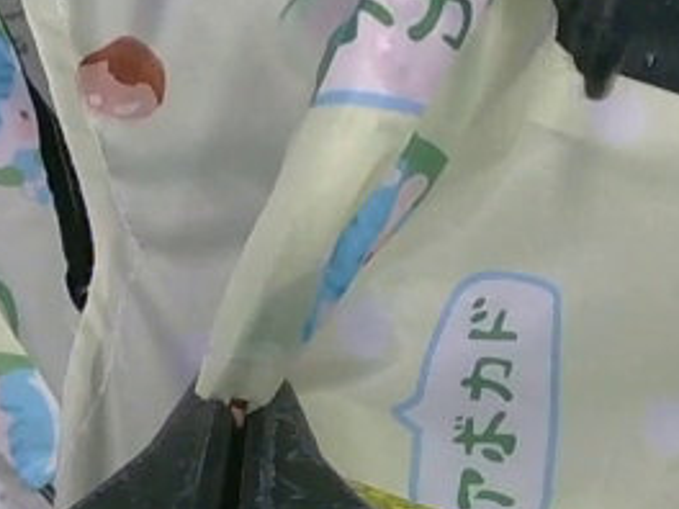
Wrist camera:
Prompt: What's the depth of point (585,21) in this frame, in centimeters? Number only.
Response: 11

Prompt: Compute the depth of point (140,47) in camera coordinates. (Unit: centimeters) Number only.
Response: 19

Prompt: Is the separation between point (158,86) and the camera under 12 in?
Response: Yes.

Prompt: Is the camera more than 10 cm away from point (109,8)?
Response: Yes.

